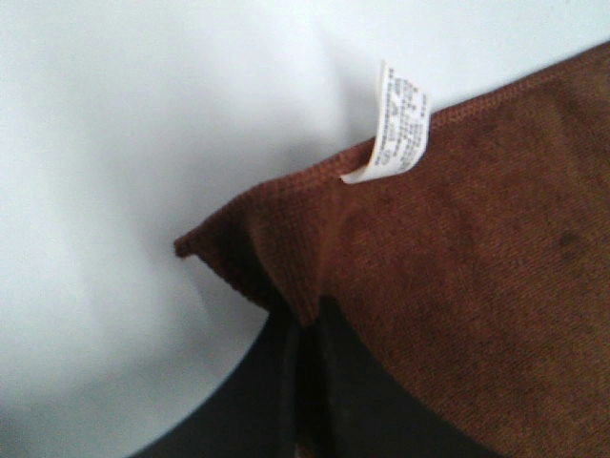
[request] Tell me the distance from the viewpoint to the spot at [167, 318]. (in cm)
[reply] 13.7 cm
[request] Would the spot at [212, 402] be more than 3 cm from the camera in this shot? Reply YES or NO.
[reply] YES
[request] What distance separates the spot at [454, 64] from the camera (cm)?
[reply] 16.7 cm
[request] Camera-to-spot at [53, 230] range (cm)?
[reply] 13.5 cm
